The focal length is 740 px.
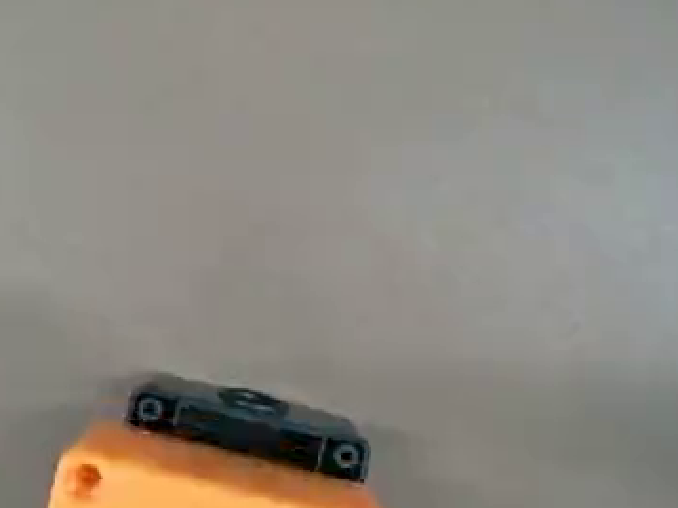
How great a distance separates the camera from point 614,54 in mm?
252

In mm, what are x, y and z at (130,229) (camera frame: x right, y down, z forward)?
(-66, -8, 229)

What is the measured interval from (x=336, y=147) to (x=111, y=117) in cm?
7.1

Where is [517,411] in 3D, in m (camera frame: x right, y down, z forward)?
(0.057, 0.052, 0.244)

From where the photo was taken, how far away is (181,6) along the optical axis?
0.767ft

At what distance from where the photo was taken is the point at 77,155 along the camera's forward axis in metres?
0.228

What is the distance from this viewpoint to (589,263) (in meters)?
0.248

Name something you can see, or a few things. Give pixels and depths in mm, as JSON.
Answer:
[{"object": "black block", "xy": [250, 427], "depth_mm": 200}, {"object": "orange box", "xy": [193, 491], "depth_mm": 156}]

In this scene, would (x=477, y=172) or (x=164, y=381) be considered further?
(x=477, y=172)

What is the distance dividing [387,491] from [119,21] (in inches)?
6.75

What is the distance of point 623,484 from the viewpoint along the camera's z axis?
248 mm

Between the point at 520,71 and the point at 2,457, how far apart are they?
205 mm

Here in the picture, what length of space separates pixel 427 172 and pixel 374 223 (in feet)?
0.076

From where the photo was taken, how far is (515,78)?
24.7 centimetres

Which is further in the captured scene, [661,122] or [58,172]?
[661,122]

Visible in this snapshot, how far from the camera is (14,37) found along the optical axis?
0.227 meters

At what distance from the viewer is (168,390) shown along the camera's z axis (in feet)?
0.671
